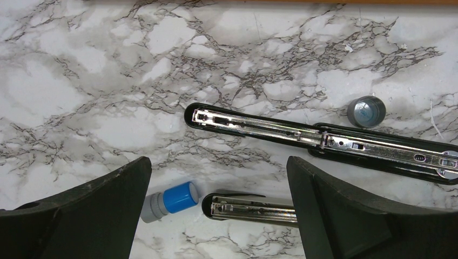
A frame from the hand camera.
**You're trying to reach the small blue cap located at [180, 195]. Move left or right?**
Relative to the end effector, the small blue cap located at [180, 195] falls on the left.

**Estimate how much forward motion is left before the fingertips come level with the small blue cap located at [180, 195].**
Measured along the approach axis, the fingertips are short of the small blue cap located at [180, 195] by 2.6 centimeters.

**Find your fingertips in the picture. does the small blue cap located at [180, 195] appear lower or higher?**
In the picture, the small blue cap located at [180, 195] appears lower than the fingertips.

